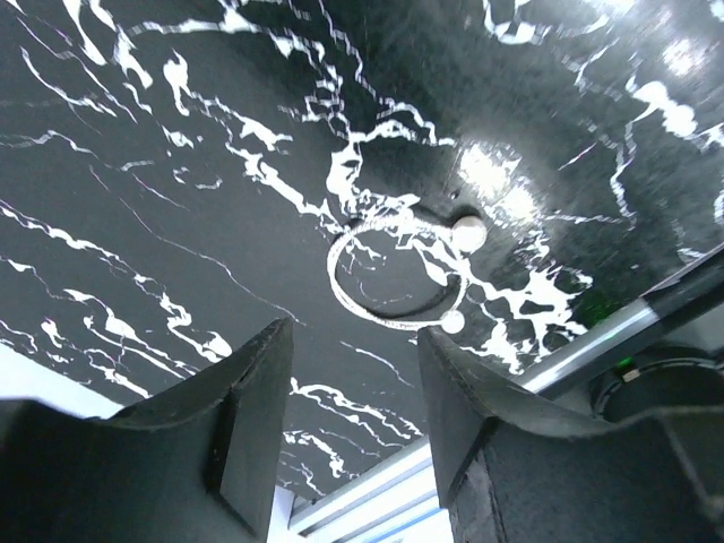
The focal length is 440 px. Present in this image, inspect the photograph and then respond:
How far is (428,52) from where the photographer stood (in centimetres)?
16.5

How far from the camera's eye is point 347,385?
0.27 metres

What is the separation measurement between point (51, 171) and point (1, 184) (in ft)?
0.10

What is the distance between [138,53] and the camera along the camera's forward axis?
176 mm

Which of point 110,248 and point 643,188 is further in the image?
point 110,248

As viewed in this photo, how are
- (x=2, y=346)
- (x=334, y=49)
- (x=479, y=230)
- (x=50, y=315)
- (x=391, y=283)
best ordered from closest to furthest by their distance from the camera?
(x=334, y=49) → (x=479, y=230) → (x=391, y=283) → (x=50, y=315) → (x=2, y=346)

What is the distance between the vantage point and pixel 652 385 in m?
0.21

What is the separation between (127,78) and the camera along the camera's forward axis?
0.599ft

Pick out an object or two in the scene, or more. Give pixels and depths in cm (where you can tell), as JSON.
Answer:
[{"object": "thin silver bangle hoop", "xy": [394, 277]}, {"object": "metal rail", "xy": [634, 317], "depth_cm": 22.2}]

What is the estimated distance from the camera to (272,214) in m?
0.21

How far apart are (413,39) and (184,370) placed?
0.23 metres

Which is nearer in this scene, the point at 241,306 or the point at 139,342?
the point at 241,306

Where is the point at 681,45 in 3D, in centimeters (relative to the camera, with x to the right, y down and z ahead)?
(11.3, -8.2, 15.6)

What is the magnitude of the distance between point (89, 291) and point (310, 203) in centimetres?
14.8

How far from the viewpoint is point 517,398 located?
8.3 cm

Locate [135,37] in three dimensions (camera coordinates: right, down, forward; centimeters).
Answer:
(-9.1, -9.4, 17.3)

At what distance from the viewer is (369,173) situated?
7.68 inches
